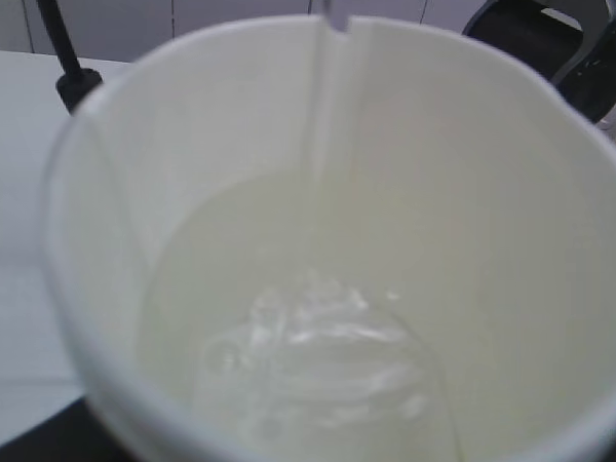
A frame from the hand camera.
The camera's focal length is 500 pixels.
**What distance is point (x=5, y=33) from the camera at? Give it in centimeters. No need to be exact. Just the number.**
115

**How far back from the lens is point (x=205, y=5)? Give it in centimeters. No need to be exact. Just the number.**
121

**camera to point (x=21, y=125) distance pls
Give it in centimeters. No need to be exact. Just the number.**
48

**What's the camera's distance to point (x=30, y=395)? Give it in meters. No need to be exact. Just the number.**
0.29

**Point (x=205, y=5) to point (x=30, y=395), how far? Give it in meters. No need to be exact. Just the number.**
1.12

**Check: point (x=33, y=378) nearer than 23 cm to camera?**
no

